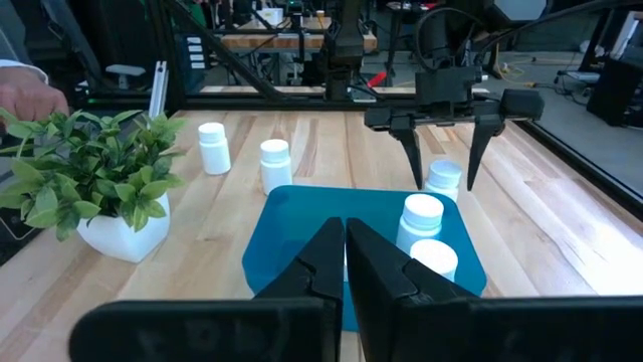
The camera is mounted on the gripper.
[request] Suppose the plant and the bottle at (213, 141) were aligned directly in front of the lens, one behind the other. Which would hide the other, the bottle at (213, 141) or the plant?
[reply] the plant
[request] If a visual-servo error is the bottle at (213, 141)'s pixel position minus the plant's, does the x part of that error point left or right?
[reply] right
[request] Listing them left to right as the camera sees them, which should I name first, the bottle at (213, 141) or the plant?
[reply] the plant
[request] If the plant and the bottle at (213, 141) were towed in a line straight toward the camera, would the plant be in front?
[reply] yes
